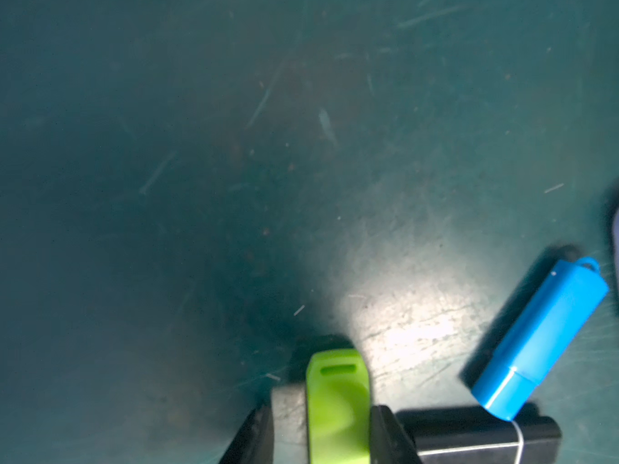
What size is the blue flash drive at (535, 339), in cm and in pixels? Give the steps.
Real size: about 5.6 cm
Edges: (485, 408), (594, 260)
Apparent size = sqrt((594 - 485)^2 + (408 - 260)^2) = 184 px
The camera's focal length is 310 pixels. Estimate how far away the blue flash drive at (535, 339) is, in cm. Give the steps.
Depth = focal length * real size / apparent size = 310 * 5.6 / 184 = 9.4 cm
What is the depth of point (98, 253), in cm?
7.8
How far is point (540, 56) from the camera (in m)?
0.08
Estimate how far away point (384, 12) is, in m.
0.07
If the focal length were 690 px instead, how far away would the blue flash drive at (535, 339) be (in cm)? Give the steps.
Depth = focal length * real size / apparent size = 690 * 5.6 / 184 = 21.0 cm
